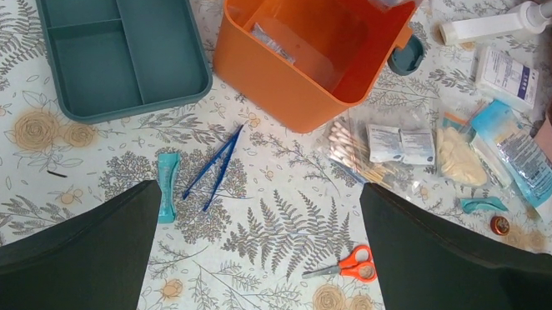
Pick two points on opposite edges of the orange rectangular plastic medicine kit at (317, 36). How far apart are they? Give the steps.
Actual size ≈ 19.0 cm
Edges: (218, 36), (409, 36)
Size in the image = 409 - 218 = 191 px
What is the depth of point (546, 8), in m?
0.548
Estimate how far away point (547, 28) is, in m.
0.613
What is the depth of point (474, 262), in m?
0.070
